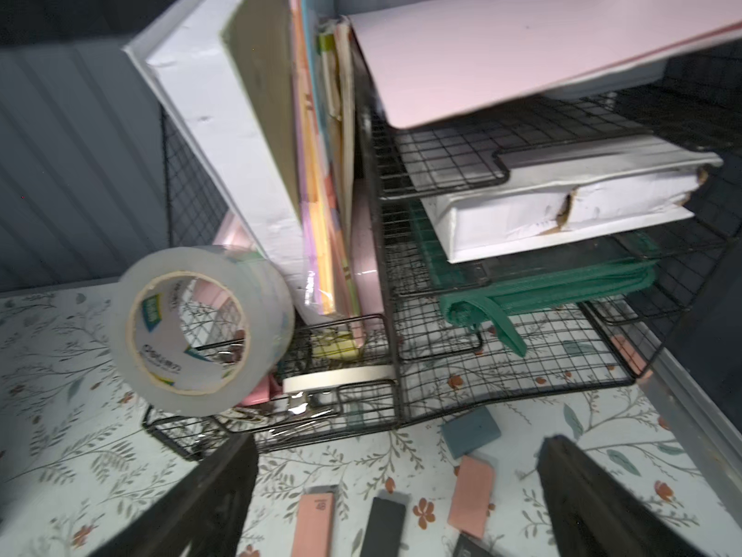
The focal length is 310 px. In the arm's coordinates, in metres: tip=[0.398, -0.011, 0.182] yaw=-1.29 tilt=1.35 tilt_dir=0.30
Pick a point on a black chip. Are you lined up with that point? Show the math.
Black chip: at (384, 526)
Where the gripper would land, going straight down: below the image
Error right in the image ~ -0.027 m
Error up in the image ~ 0.023 m
Image right, in the arm's axes = (cos(yaw), sin(yaw)) = (cos(-1.29), sin(-1.29)) = (0.277, -0.961)
Image up, in the arm's axes = (-sin(yaw), cos(yaw)) = (0.961, 0.277)
Move = error right * image right + error up * image up = -0.027 * (0.277, -0.961) + 0.023 * (0.961, 0.277) = (0.015, 0.032) m
New position = tip + move = (0.398, -0.011) + (0.015, 0.032) = (0.413, 0.021) m
Length of the move = sqrt(0.015**2 + 0.032**2) = 0.035 m
Lined up (within 0.02 m)? 0.035 >= 0.02, so no
